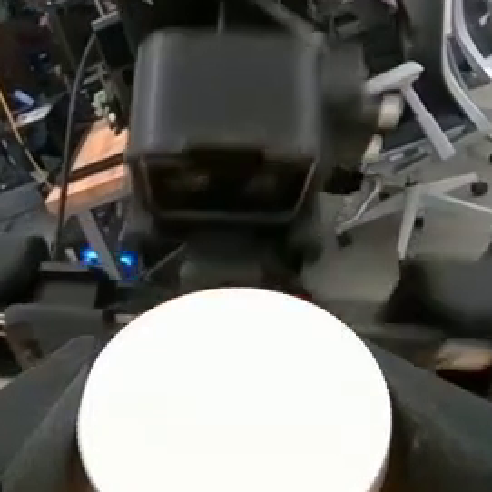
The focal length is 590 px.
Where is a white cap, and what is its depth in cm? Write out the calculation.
Location: (235, 407)
Opposite edges: (77, 436), (391, 436)
Apparent size = 391 - 77 = 314 px
True size ≈ 4.3 cm
Distance from the camera = focal length · true size / apparent size = 590 · 4.3 / 314 = 8.1 cm
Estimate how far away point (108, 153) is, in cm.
209.6
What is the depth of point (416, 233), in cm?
249.6
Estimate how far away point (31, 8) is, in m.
4.33
